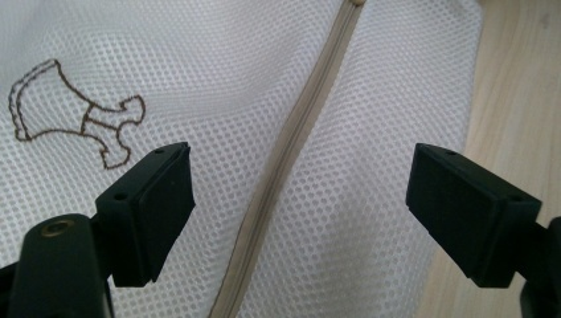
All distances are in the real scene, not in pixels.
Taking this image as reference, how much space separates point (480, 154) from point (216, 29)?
0.581ft

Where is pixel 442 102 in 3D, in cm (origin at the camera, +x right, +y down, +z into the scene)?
(9.5, -3.2, 16.5)

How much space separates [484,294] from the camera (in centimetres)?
13.5

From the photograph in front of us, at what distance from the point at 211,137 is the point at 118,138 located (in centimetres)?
5.3

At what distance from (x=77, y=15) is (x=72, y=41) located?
2.1 centimetres

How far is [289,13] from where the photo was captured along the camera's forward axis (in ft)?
0.609

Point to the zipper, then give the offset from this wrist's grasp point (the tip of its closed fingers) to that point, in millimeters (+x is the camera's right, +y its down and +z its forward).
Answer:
(291, 145), offset (-4, -14, 47)

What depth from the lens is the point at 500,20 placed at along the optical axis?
0.184 m

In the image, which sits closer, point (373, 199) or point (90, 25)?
point (373, 199)

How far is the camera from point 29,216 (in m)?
0.148

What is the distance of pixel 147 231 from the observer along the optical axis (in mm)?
72

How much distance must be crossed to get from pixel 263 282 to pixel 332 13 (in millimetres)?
166

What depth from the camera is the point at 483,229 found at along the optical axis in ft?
0.235

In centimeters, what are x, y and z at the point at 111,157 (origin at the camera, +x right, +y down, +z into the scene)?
(-9.2, -0.1, 15.7)

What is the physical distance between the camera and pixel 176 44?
0.183m

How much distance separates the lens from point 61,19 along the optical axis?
0.185 meters

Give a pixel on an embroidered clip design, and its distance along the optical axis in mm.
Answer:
[73,110], 164 mm

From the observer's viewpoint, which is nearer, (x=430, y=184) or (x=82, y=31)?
(x=430, y=184)

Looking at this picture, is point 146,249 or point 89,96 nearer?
point 146,249
